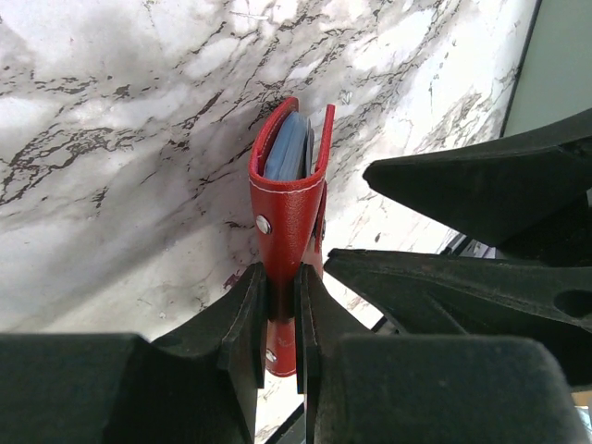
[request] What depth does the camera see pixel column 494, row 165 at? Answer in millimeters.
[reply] 148 mm
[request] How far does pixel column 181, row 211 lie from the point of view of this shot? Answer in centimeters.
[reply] 15.0 cm
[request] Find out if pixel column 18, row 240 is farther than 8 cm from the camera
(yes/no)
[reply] yes
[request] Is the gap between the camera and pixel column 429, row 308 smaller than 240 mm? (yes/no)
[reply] yes
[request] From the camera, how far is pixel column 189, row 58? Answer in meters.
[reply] 0.124 m
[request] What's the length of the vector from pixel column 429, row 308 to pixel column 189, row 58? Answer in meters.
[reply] 0.121 m
